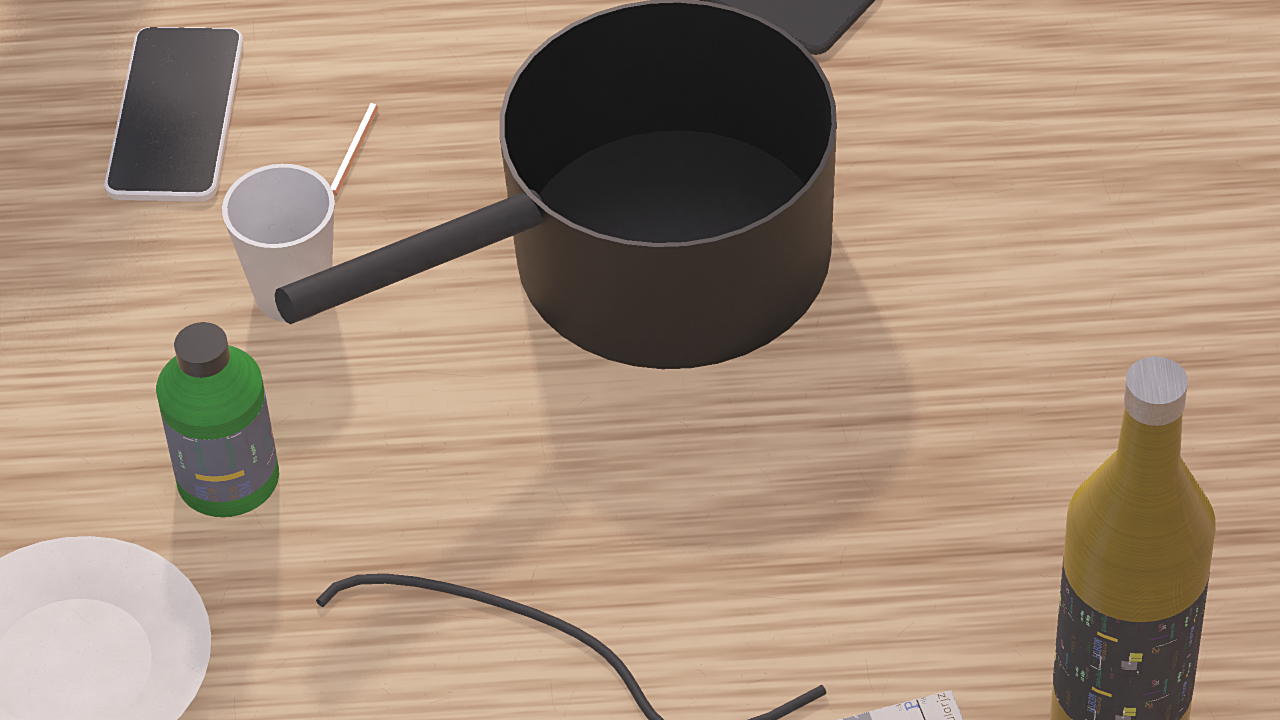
> How far is it from the phone seen at <174, 114> over to the bottle seen at <217, 424>? [centimeters] Just the number.
33
> is the phone seen at <174, 114> behind the surface at <1120, 519> depth-wise
Return a boolean.
true
> I need to know: is the surface at <1068, 476> over 300 cm from the camera? Return a boolean.
false
> The surface at <578, 91> is how far from the camera? [centimeters] Just the number.
227
> Say whether the bottle seen at <217, 424> is located less than 100 cm from the camera that shot this. Return a boolean.
false
> Could you estimate how far the surface at <176, 467> is from the camera? [centimeters] Just the number.
213
> More than 100 cm between the camera and the surface at <258, 458>? Return a boolean.
true
